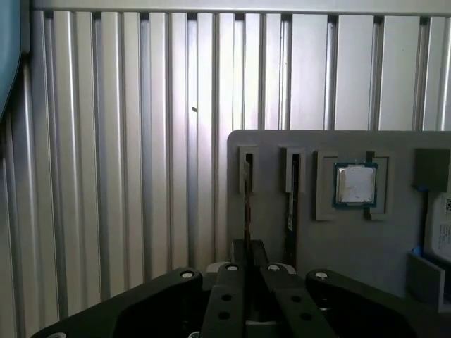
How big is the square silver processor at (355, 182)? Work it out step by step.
Actual span ≈ 3.1 cm
Edge pixels: (354, 203), (356, 165)
Span in the image = √((356 − 354)² + (203 − 165)²) = 38 px
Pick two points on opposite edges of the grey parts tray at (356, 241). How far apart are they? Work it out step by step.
Actual span ≈ 16.7 cm
Edge pixels: (227, 211), (421, 213)
Span in the image = √((421 − 227)² + (213 − 211)²) = 194 px
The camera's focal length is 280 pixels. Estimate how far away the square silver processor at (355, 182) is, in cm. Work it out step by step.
Depth = focal length × actual span ÷ span in the image = 280 × 3.1 ÷ 38 = 22.8 cm
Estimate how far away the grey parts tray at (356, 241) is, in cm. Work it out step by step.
Depth = focal length × actual span ÷ span in the image = 280 × 16.7 ÷ 194 = 24.1 cm
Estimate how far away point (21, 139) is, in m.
0.237
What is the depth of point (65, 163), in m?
0.240
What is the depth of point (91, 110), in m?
0.236
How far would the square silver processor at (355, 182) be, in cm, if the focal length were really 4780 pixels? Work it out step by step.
Depth = focal length × actual span ÷ span in the image = 4780 × 3.1 ÷ 38 = 389.9 cm
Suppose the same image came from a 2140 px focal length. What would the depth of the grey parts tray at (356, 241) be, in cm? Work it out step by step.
Depth = focal length × actual span ÷ span in the image = 2140 × 16.7 ÷ 194 = 184.2 cm
